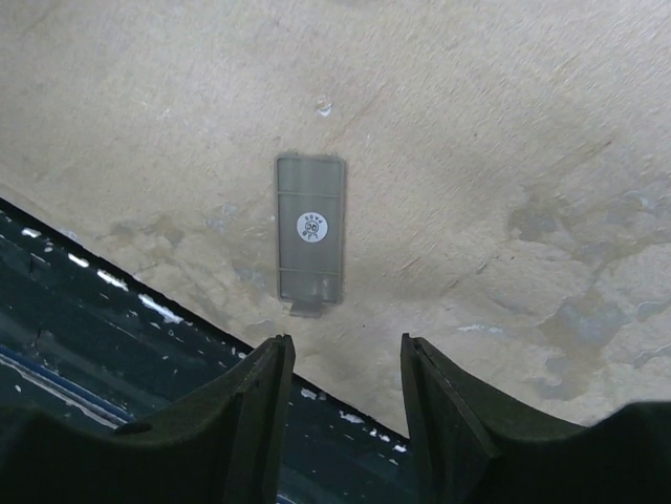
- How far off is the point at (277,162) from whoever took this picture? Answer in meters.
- 0.158 meters.
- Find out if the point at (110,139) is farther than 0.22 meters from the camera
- Nope.
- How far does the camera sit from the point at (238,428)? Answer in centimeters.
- 8.7 centimeters.
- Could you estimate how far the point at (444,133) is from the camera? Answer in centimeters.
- 14.6 centimeters.
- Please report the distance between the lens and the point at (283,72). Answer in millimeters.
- 146 millimeters.
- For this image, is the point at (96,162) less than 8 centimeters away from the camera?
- Nope.
